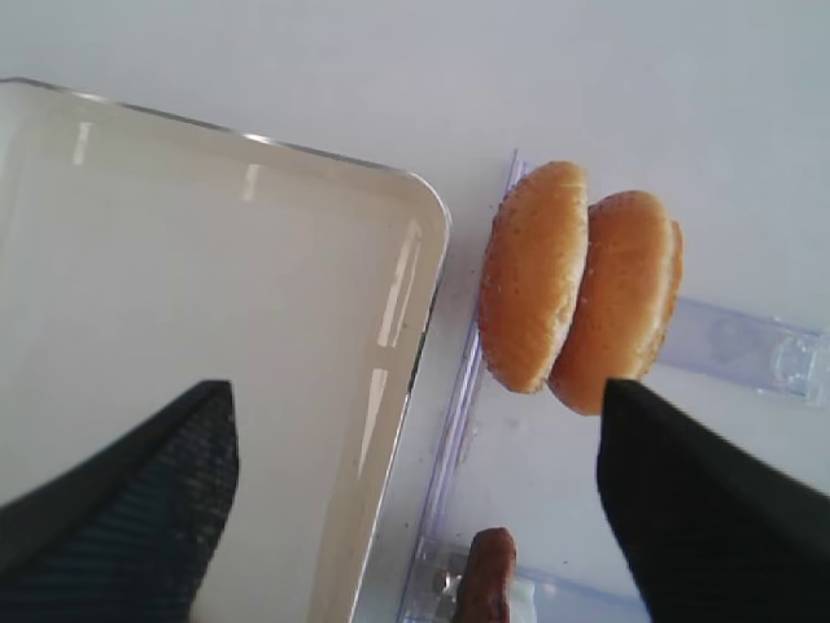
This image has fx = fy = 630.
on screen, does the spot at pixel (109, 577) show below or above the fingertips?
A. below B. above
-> A. below
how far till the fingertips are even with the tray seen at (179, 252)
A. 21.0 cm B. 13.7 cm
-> A. 21.0 cm
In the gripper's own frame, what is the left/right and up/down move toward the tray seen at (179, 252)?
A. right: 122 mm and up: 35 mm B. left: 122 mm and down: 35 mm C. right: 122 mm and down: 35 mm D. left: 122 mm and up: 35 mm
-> B. left: 122 mm and down: 35 mm
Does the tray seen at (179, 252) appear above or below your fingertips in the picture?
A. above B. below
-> A. above
